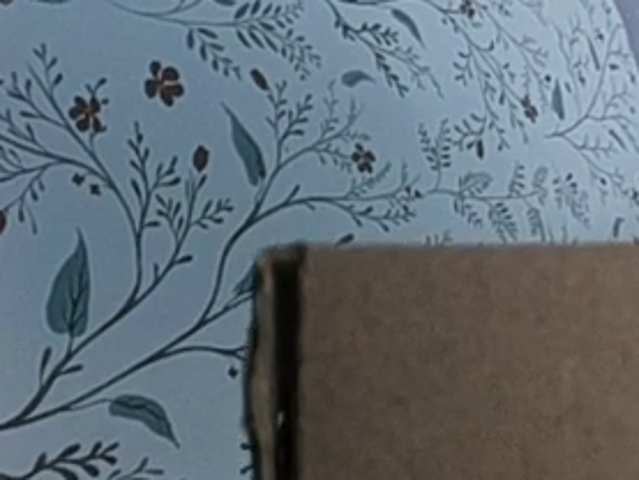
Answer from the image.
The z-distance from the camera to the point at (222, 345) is 262 mm.
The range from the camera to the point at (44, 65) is 233 mm.
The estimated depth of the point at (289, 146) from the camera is 308 mm.
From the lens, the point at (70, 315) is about 223 mm away.
